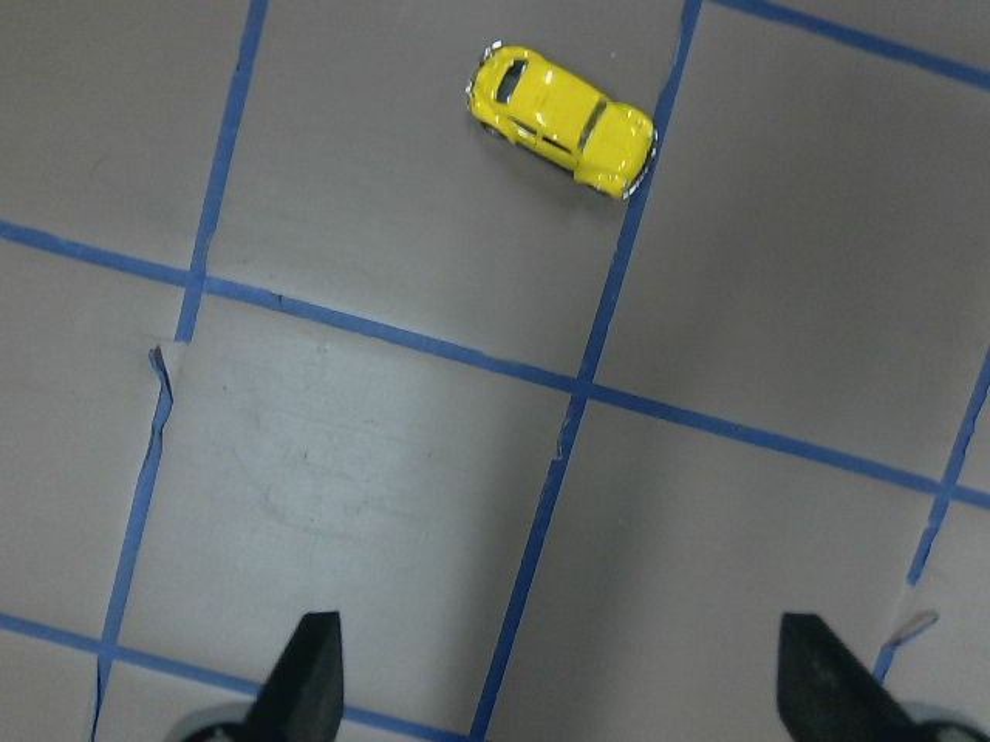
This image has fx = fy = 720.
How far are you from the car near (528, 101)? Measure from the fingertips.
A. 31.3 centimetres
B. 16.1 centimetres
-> A
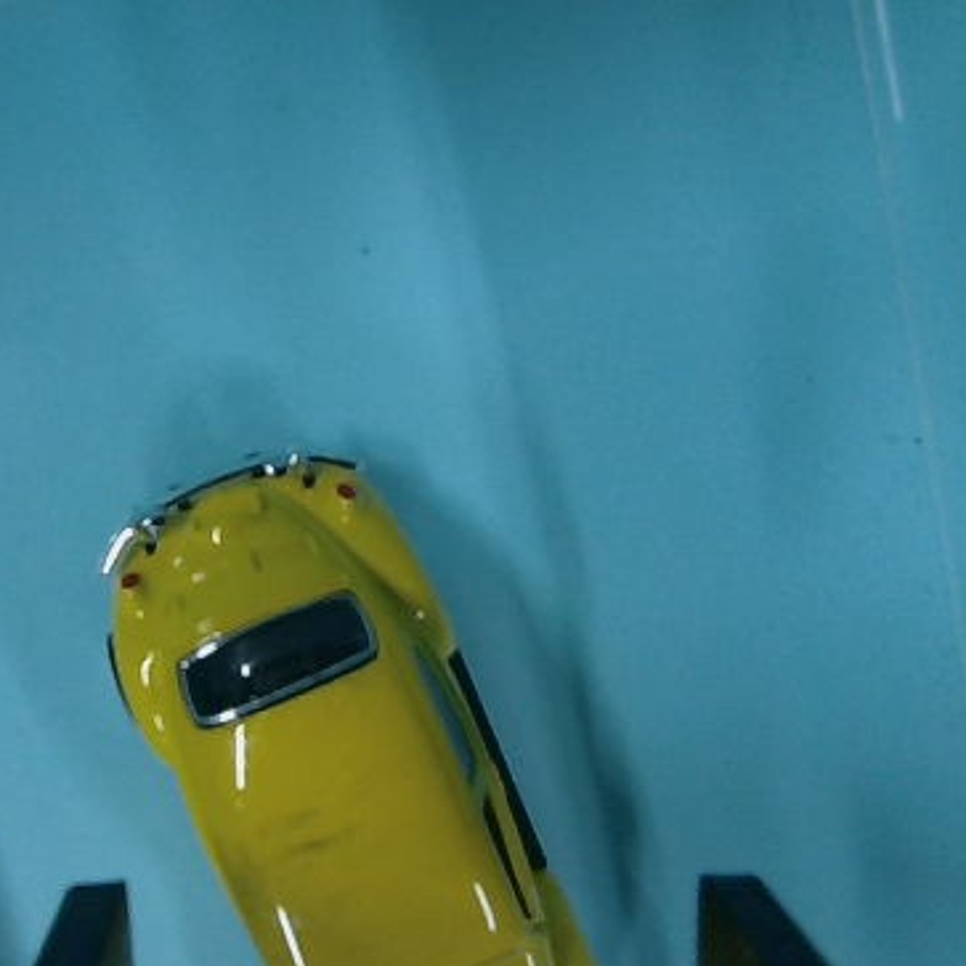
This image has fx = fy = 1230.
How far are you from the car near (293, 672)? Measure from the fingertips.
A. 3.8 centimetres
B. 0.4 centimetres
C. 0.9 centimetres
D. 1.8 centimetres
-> A
